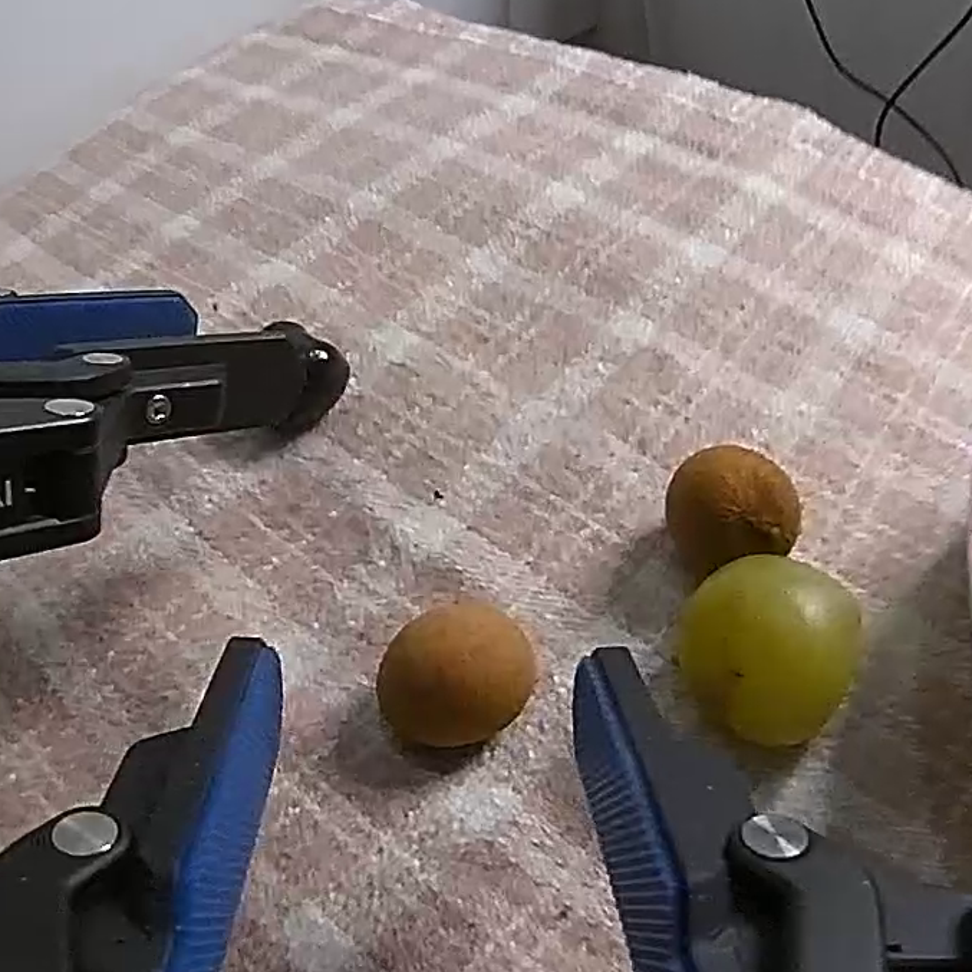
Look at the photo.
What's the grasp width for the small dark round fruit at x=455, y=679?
2.9 cm.

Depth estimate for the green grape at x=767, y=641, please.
13.6 cm.

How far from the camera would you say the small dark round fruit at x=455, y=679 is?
14.7 cm.

